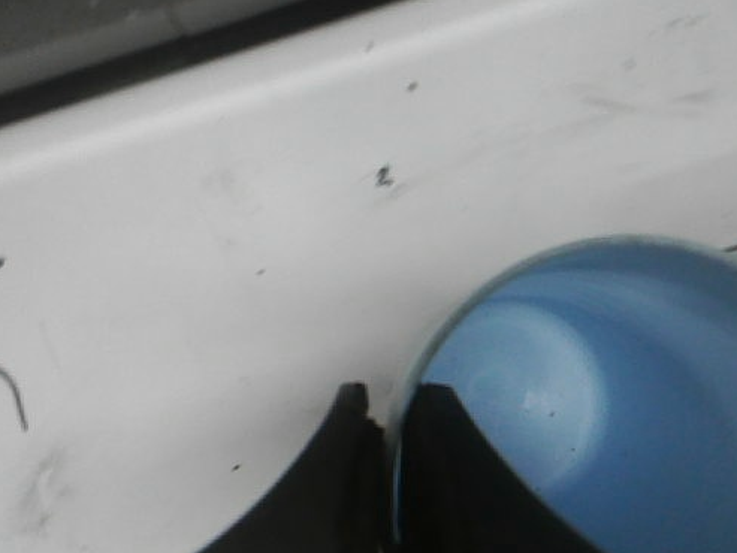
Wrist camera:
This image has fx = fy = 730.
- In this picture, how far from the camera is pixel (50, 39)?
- 0.232 m
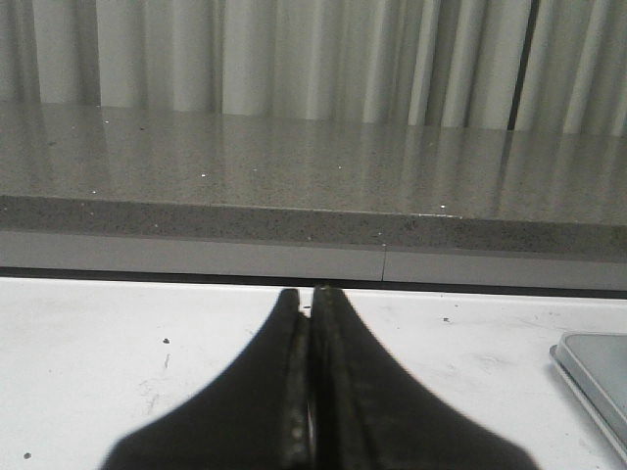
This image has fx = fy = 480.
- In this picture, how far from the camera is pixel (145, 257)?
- 0.546 m
